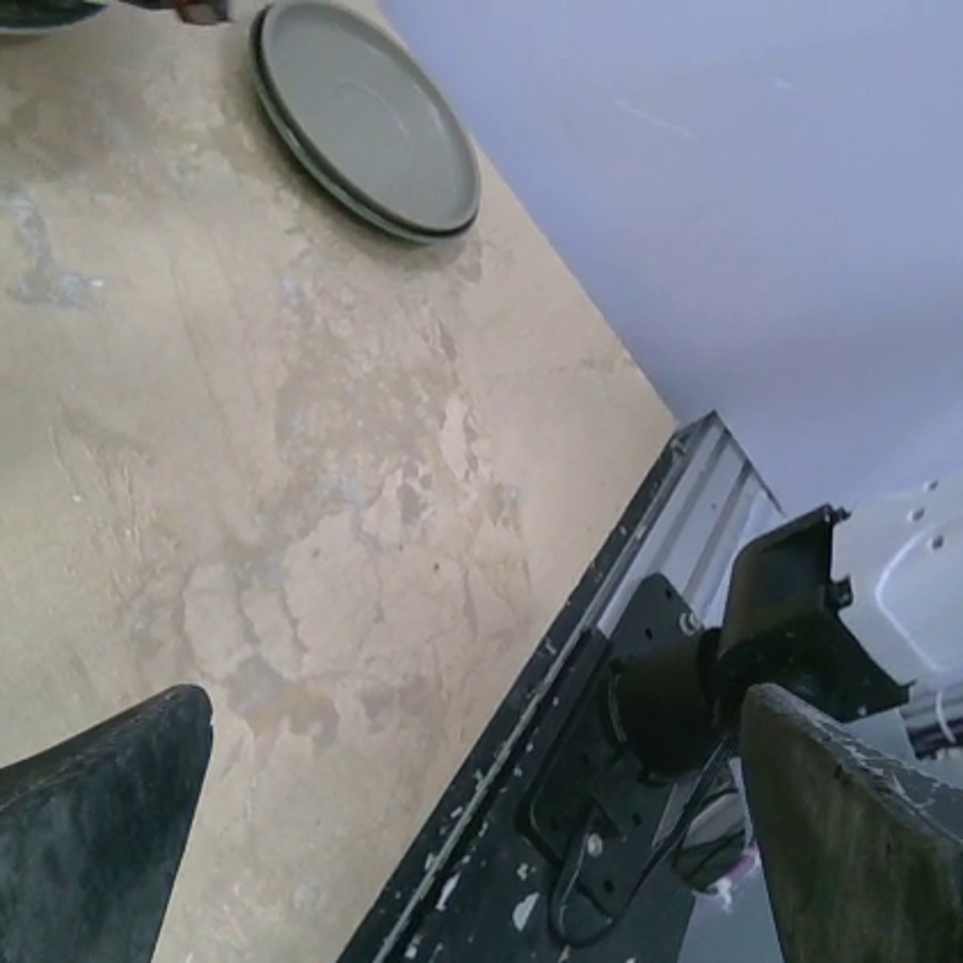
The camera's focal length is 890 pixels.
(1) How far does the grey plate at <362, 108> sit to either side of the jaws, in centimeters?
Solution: It's 7.8 centimeters to the left.
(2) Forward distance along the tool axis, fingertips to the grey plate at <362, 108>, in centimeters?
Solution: The grey plate at <362, 108>: 43.0 centimeters.
